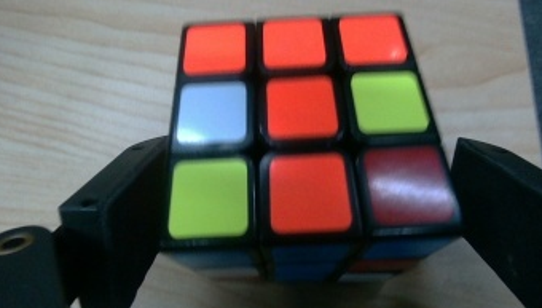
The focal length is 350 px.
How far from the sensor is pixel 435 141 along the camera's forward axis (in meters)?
0.065

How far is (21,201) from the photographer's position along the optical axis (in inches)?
5.05

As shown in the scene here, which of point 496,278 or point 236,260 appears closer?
point 236,260

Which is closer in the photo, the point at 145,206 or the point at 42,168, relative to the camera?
the point at 145,206

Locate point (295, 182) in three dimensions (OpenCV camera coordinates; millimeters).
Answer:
(4, 5, 60)

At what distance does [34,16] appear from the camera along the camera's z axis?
17.2 centimetres

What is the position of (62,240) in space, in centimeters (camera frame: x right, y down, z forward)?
(-3.7, 1.5, 6.2)

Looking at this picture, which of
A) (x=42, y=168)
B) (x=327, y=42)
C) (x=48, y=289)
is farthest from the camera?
(x=42, y=168)

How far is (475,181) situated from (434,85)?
7.4cm

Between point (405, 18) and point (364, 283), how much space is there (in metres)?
0.121

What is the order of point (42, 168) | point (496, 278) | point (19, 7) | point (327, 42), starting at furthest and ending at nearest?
point (19, 7) → point (42, 168) → point (496, 278) → point (327, 42)

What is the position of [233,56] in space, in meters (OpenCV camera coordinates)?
(-0.008, -0.020, 0.071)

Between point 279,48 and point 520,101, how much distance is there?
119 mm

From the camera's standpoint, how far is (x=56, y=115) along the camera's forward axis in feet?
0.475

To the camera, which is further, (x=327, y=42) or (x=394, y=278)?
(x=394, y=278)

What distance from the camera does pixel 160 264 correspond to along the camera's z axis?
116 millimetres

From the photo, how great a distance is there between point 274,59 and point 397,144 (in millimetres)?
29

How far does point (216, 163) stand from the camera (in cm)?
6.3

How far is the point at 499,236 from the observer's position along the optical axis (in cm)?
7.3

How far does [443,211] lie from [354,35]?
1.54 inches

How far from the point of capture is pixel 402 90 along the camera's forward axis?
6.7cm

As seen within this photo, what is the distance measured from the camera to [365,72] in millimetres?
69

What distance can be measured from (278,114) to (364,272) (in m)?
0.055
